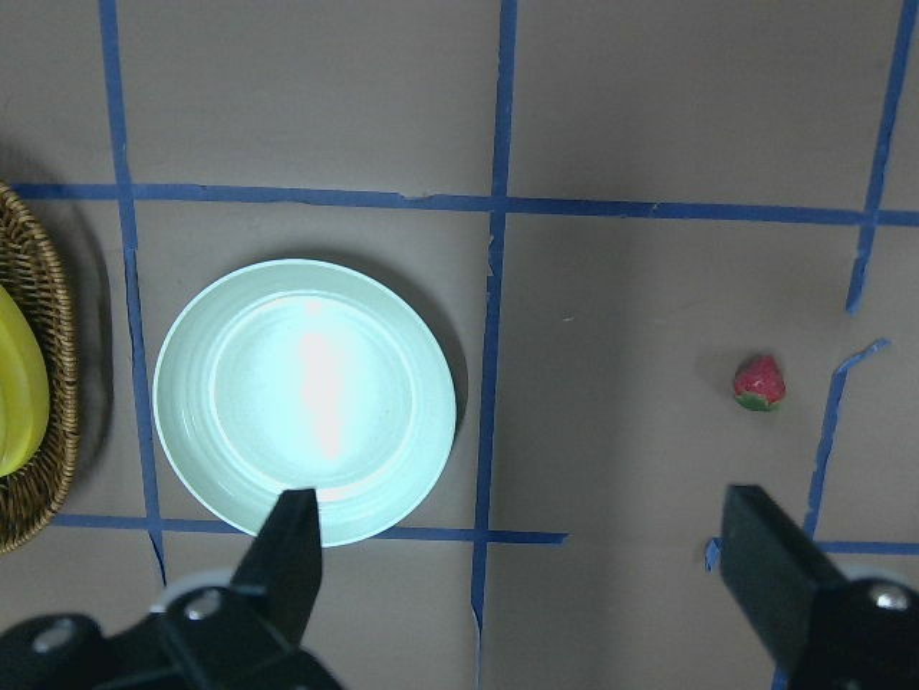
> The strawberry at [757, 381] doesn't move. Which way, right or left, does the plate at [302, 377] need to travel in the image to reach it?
Right.
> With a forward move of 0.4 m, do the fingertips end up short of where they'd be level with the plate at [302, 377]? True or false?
False.
